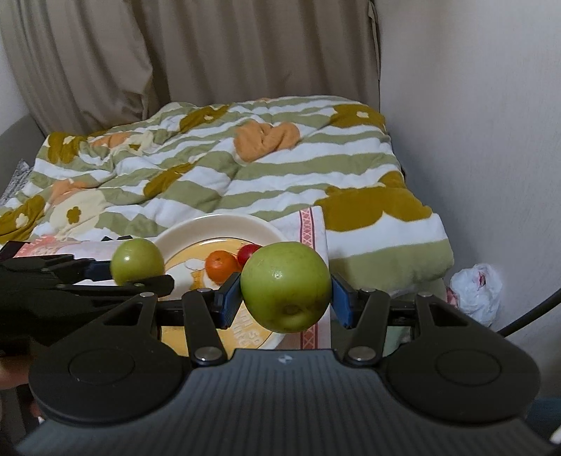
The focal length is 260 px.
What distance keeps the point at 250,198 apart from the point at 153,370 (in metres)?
0.632

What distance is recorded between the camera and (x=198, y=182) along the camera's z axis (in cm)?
67.8

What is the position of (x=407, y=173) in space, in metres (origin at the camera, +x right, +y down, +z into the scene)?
(0.502, -0.173, 0.975)

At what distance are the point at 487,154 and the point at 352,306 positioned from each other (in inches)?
23.76

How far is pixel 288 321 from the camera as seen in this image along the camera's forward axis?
0.121 metres

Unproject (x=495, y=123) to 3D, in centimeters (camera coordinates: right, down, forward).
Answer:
(46.5, -20.4, 40.8)

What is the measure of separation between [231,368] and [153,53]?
1453 mm

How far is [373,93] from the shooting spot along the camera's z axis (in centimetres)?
113.0

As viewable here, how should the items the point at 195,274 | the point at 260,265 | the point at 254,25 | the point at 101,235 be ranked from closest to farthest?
the point at 260,265
the point at 195,274
the point at 101,235
the point at 254,25

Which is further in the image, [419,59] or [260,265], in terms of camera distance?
[419,59]

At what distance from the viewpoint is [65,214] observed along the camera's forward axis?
26.78 inches

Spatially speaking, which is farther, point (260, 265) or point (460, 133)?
point (460, 133)

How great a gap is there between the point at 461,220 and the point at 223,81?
4.091 ft

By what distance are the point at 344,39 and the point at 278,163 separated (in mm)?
816

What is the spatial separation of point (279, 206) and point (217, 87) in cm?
101.8

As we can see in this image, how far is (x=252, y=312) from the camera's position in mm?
125

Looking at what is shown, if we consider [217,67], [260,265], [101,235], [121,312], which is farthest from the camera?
[217,67]

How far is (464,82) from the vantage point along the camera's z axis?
18.96 inches

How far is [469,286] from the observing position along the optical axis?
487 mm

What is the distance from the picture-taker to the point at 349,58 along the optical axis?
1112 millimetres

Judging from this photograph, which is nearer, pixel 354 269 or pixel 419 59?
pixel 354 269

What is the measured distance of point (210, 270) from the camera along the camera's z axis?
0.868 feet

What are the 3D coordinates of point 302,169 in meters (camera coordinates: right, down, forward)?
(0.052, -0.131, 0.730)
